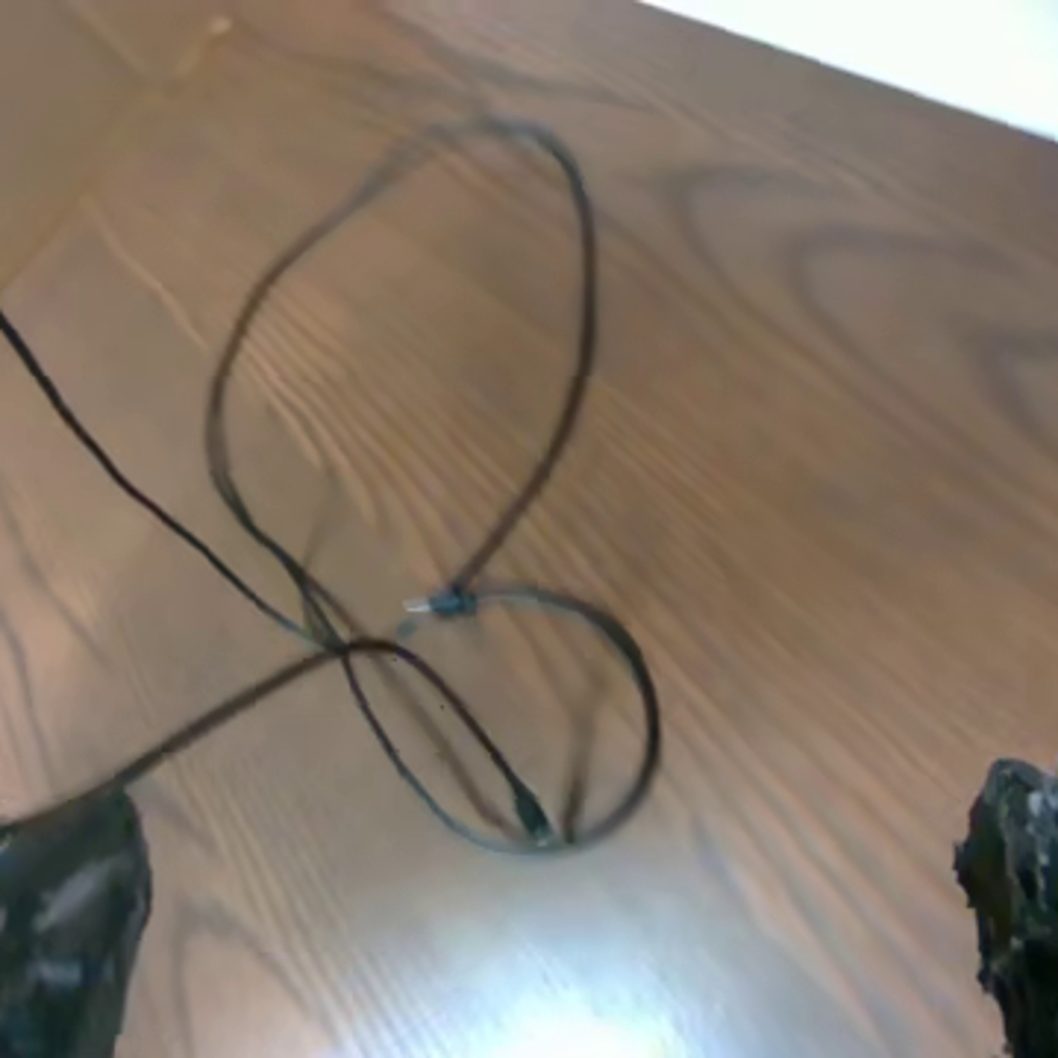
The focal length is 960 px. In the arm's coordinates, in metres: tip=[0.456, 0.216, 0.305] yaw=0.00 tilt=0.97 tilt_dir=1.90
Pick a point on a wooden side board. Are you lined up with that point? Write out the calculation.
Wooden side board: at (1012, 495)
Going straight down, the gripper lands at: (898, 966)
Gap right in the image ≈ 0.072 m
Gap up in the image ≈ 0.174 m
Image right, in the arm's axes = (cos(yaw), sin(yaw)) = (cos(0.00), sin(0.00)) = (1.000, 0.000)
Image up, in the arm's axes = (-sin(yaw), cos(yaw)) = (0.000, 1.000)
Move = gap right × image right + gap up × image up = 0.072 × (1.000, 0.000) + 0.174 × (0.000, 1.000) = (0.072, 0.174) m
Target = tip + move = (0.456, 0.216) + (0.072, 0.174) = (0.528, 0.390) m
Length of the move = √(0.072² + 0.174²) = 0.188 m
Lined up (within 0.02 m)? 0.188 ≥ 0.02, so no
